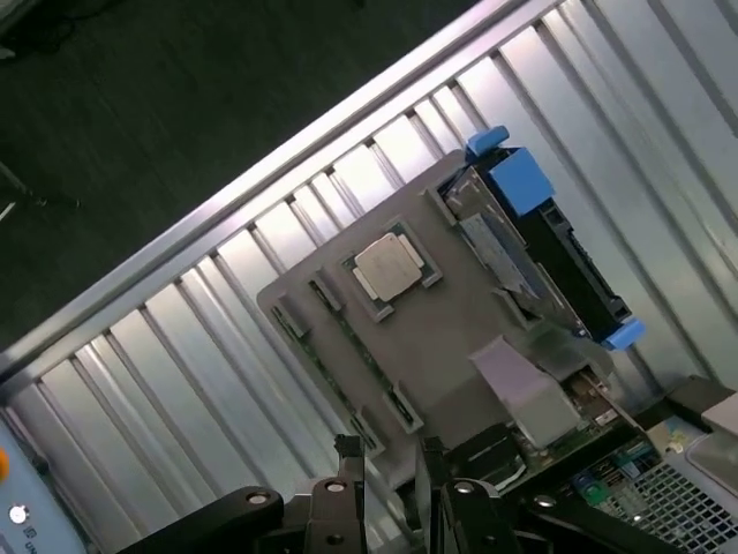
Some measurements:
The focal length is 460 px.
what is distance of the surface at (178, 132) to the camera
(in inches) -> Looks like 47.2 in.
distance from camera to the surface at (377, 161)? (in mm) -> It's 368 mm away.
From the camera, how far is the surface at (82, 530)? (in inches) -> The surface at (82, 530) sits about 15.5 in away.
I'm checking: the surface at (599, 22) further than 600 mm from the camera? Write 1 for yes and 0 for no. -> 0
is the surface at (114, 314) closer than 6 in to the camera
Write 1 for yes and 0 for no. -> 0
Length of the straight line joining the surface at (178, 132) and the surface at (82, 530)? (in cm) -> roughly 104.4 cm
